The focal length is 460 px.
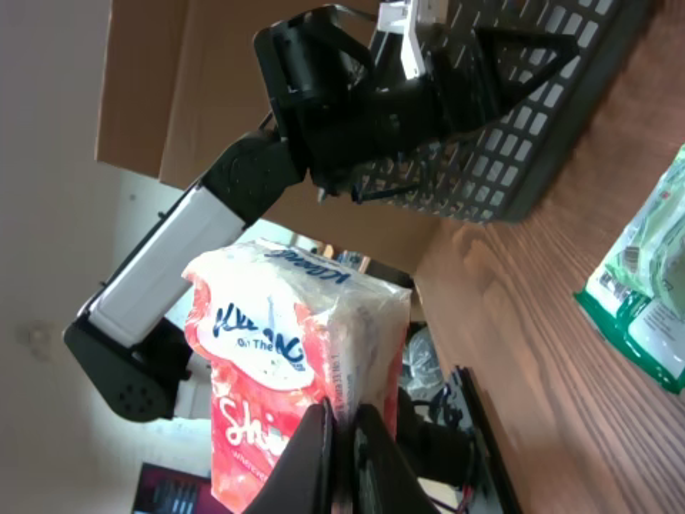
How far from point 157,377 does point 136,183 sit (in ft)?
8.592

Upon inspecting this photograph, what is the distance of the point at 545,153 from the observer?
0.590m

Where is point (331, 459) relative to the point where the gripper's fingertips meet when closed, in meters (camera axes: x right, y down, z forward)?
(-0.002, 0.001, -0.014)

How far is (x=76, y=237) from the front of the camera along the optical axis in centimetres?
288.9

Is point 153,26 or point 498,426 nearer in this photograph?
point 498,426

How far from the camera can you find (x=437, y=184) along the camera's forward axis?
1.984 ft

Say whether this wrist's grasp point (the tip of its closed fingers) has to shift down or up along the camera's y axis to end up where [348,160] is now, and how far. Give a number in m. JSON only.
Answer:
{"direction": "up", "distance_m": 0.112}

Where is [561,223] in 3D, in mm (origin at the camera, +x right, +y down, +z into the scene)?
(260, -40, 545)

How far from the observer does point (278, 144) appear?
36.0 centimetres

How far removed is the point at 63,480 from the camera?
364.9 cm

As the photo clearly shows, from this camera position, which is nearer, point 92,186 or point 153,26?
point 153,26

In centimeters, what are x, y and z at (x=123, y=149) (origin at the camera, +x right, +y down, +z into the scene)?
(-45.4, -22.4, 95.7)

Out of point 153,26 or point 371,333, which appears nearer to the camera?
point 371,333

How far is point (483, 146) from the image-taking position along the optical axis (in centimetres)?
58.6

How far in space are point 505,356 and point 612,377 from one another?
17.6 centimetres

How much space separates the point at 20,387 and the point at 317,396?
4.059 meters

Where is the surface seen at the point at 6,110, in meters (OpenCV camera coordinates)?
(-1.872, -0.816, 2.557)

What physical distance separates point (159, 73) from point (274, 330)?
925mm

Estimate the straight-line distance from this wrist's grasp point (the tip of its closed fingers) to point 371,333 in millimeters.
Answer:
21

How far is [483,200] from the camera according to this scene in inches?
24.60

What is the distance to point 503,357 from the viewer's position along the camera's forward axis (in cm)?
57.7

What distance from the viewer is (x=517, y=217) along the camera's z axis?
2.087 ft

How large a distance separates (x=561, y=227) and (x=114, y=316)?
489 millimetres

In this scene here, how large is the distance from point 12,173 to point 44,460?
7.451ft

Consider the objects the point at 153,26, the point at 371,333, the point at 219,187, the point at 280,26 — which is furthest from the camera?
the point at 153,26

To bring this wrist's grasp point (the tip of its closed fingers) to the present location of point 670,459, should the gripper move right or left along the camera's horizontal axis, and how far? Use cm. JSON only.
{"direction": "right", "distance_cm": 23.3}

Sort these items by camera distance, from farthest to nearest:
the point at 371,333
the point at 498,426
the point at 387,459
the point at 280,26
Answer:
the point at 498,426 → the point at 280,26 → the point at 371,333 → the point at 387,459
